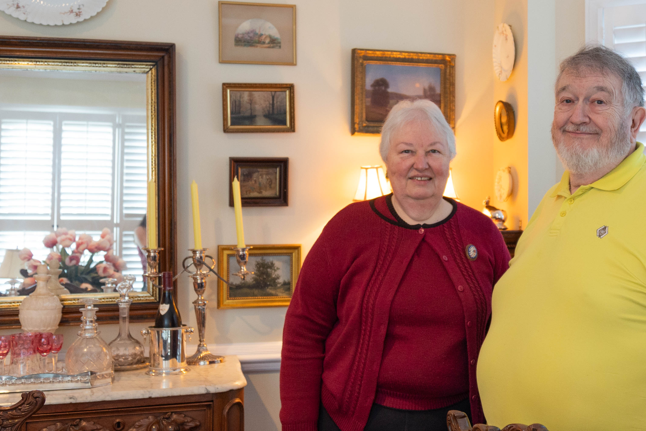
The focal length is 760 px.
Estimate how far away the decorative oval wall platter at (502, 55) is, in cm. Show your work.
Edges: (503, 23), (503, 81)
Actual size ≈ 23.6 cm
Apparent size = 81 - 23 = 58 px
Depth = focal length · actual size / apparent size = 760 · 23.6 / 58 = 309.2 cm
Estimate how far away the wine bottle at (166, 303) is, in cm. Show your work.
Edges: (168, 271), (168, 328)
Actual size ≈ 19.2 cm
Apparent size = 328 - 271 = 57 px
Depth = focal length · actual size / apparent size = 760 · 19.2 / 57 = 256.0 cm
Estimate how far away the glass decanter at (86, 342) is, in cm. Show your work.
Edges: (92, 298), (92, 385)
Actual size ≈ 27.7 cm
Apparent size = 385 - 298 = 87 px
Depth = focal length · actual size / apparent size = 760 · 27.7 / 87 = 242.0 cm
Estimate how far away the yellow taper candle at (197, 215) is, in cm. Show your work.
Edges: (192, 180), (198, 250)
Actual size ≈ 24.8 cm
Apparent size = √((198 - 192)² + (250 - 180)²) = 70 px
Depth = focal length · actual size / apparent size = 760 · 24.8 / 70 = 269.3 cm
